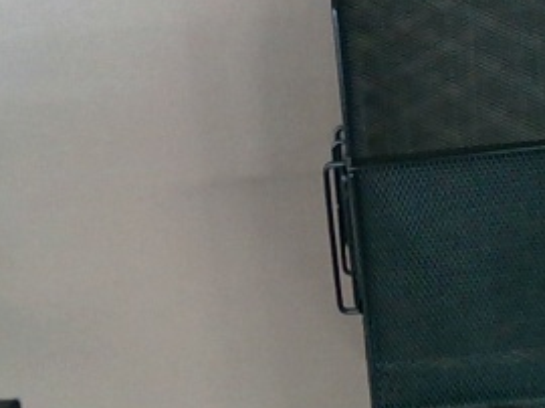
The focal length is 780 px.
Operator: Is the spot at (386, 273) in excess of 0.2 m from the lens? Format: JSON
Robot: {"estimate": true}
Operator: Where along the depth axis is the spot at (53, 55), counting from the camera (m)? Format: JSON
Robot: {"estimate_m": 0.568}
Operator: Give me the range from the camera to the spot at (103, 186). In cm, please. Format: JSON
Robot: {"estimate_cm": 59.0}
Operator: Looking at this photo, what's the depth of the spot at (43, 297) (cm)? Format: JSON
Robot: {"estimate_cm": 61.6}
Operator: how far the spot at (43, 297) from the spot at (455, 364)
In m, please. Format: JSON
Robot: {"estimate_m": 0.318}
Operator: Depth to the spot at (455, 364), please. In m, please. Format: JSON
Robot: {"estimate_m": 0.593}
